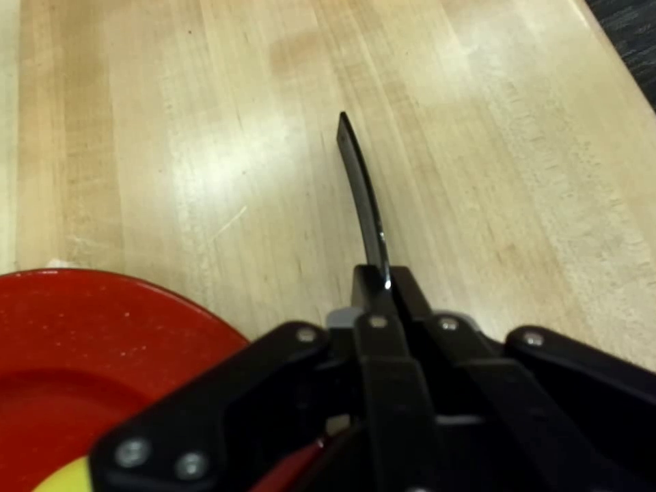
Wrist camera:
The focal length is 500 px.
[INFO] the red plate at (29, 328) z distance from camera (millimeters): 178
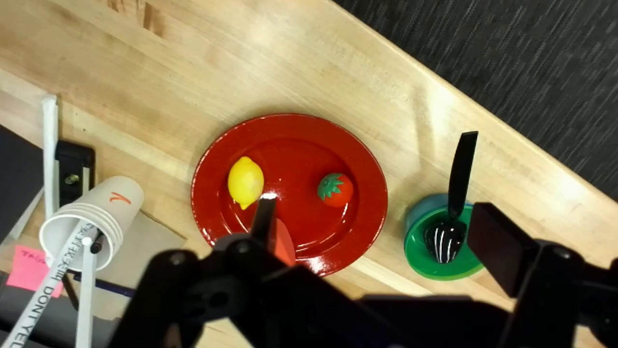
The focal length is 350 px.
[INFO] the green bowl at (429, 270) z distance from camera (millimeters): 497
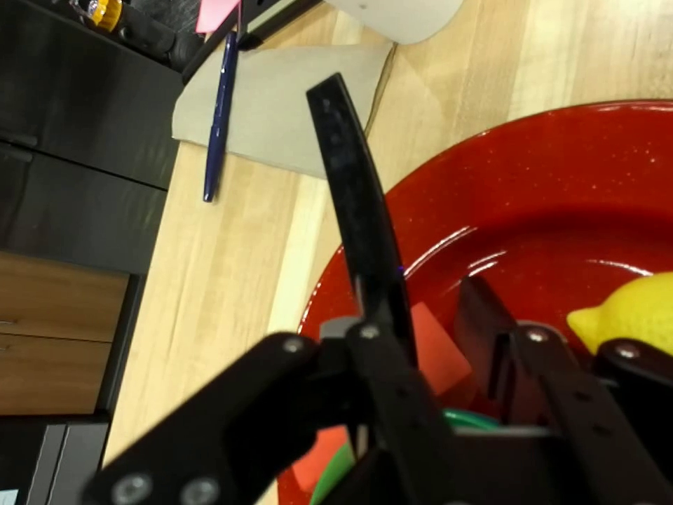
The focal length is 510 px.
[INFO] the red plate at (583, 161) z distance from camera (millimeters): 189
